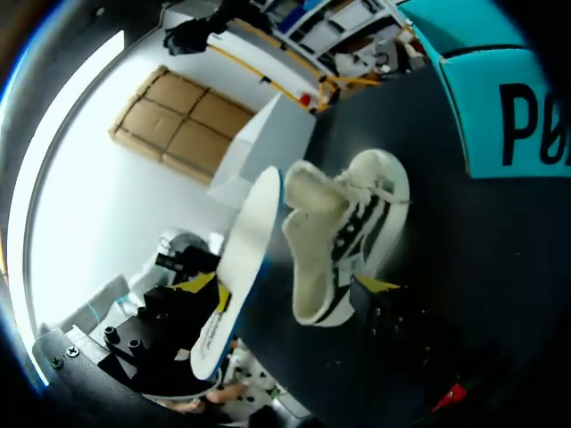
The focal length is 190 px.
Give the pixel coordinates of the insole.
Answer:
[237,268]

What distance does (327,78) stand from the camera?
1.668 m

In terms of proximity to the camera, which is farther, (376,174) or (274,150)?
(274,150)

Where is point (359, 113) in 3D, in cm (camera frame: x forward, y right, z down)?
(37.4, 17.5, -22.8)

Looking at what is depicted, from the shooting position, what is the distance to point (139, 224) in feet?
3.878

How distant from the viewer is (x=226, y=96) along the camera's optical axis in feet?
4.770

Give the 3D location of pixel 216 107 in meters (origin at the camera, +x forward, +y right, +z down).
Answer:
(1.406, -0.602, -0.914)

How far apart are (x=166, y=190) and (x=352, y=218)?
5.060ft

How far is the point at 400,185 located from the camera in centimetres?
20.0

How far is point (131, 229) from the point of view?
1139mm

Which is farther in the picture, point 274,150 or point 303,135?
point 303,135

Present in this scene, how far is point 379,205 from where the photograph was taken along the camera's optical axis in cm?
19.3

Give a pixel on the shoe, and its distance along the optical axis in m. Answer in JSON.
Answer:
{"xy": [344, 235], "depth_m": 0.181}

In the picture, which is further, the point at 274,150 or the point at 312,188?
the point at 274,150

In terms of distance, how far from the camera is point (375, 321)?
70 millimetres

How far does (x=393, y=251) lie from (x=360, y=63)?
2.394 metres

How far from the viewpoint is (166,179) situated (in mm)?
1313

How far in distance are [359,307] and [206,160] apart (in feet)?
4.957

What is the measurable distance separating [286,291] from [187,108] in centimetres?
161.5
